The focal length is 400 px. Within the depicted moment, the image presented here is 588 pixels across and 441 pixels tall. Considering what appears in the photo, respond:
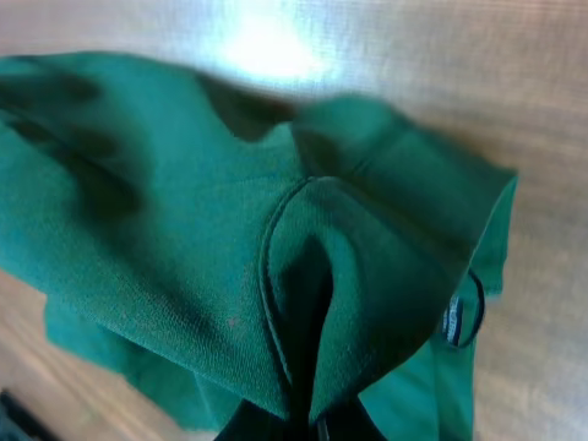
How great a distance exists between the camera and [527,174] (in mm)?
205

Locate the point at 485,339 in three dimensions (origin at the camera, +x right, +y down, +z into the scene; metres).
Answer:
(0.114, 0.071, 0.231)

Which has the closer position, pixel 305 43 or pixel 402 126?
pixel 402 126

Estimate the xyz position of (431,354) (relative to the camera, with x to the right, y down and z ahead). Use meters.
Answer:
(0.085, 0.083, 0.242)

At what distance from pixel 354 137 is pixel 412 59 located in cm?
5.5

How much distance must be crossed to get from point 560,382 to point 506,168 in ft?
0.40

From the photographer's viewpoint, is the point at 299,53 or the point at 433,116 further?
the point at 299,53

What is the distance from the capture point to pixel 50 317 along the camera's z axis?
0.46 m

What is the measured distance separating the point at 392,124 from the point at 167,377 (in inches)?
12.16

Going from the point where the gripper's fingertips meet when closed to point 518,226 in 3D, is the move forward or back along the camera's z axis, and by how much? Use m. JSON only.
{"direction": "forward", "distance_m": 0.116}

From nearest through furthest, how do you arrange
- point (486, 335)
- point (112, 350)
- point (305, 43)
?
point (486, 335) → point (305, 43) → point (112, 350)

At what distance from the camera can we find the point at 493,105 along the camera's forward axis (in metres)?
0.21

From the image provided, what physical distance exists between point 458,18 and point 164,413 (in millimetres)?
418

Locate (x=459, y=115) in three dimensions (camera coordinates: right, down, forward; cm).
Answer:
(9.3, -5.8, 21.7)

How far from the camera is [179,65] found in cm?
31.7

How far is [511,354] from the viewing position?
225mm

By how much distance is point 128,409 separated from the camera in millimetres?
451

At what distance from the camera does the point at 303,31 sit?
0.26 metres

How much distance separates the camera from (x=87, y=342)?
0.44 meters

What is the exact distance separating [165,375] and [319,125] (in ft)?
0.91

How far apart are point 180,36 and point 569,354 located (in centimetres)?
33.8

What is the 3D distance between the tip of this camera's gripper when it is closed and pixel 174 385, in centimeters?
32.7

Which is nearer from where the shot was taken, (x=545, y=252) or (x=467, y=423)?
(x=545, y=252)

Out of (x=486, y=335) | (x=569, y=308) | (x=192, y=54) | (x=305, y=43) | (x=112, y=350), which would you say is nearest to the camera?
(x=569, y=308)

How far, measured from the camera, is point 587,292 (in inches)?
7.85

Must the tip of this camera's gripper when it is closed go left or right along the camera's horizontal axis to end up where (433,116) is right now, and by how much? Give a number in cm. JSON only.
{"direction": "right", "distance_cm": 7.7}

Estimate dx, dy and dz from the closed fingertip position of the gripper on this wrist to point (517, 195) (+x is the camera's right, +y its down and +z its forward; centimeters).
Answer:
(11.7, -4.8, 11.4)
